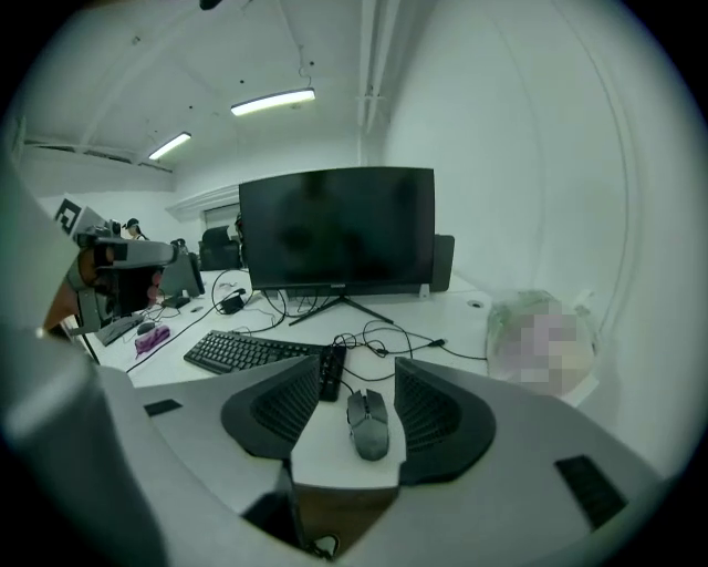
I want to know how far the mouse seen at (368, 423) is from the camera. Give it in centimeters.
19 cm
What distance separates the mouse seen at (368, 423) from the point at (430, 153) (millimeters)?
1641 mm
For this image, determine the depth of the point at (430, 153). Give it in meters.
1.09 m
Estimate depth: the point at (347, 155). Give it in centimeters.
262 cm
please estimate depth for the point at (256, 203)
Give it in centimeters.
45 cm
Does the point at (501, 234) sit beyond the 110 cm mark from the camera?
no
